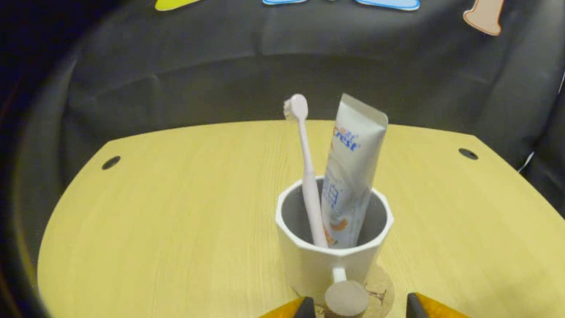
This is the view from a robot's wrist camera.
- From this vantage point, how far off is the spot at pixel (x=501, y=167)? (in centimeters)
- 39.9 cm
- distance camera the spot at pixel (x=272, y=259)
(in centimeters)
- 23.4 cm
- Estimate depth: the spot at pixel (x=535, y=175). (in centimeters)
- 43.4 cm
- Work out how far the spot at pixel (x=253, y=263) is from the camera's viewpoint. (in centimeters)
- 23.1 cm
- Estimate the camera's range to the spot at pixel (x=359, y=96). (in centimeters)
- 58.4 cm
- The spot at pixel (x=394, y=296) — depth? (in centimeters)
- 17.2 cm
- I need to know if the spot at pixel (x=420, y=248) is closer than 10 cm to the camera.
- Nope
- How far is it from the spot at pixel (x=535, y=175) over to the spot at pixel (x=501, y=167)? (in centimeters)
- 29.2 cm
